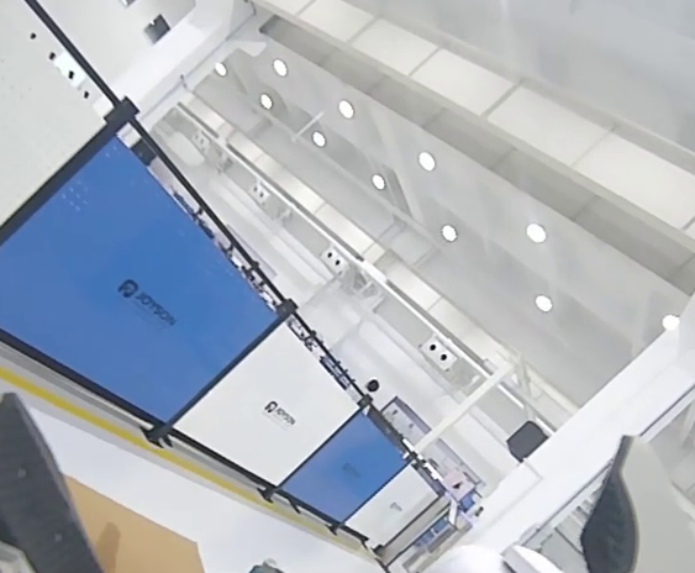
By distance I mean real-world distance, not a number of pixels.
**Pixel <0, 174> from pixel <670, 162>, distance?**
Pixel <670, 162> lies at a distance from pixel <0, 174> of about 5.78 m.

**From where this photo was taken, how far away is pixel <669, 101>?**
The distance from the camera to pixel <669, 101> is 5.76 m.

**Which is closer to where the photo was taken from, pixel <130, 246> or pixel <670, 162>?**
Measured from the camera, the closer of pixel <130, 246> and pixel <670, 162> is pixel <130, 246>.

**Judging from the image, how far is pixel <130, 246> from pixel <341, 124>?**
Straight-line distance, pixel <130, 246> to pixel <341, 124>: 6.49 m.

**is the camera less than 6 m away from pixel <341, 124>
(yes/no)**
No.

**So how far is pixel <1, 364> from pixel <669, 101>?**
Taking depth into account, pixel <1, 364> and pixel <669, 101> are 5.83 m apart.

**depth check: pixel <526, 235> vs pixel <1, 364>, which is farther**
Looking at pixel <526, 235> and pixel <1, 364>, the one further back is pixel <526, 235>.

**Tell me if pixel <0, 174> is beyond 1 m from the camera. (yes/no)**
Yes.

